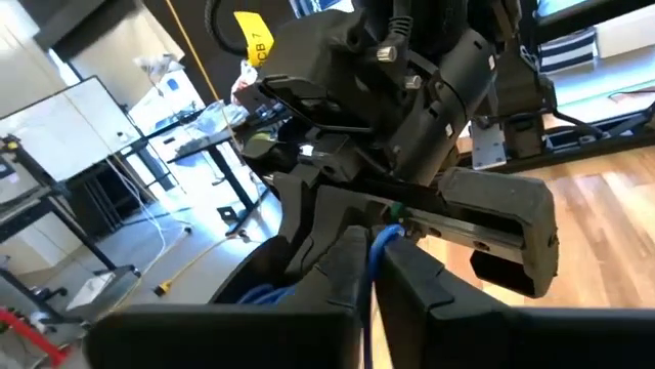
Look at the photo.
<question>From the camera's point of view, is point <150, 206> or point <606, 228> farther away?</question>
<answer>point <150, 206></answer>
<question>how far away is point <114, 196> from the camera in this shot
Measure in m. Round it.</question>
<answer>4.3 m</answer>
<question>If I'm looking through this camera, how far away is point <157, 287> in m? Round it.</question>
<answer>2.6 m</answer>
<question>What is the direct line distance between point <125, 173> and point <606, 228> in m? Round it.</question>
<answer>5.0 m</answer>
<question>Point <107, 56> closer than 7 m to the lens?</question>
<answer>yes</answer>
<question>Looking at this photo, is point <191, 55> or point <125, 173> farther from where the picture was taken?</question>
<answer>point <125, 173></answer>
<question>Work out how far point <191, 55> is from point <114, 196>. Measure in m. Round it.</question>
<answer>2.1 m</answer>
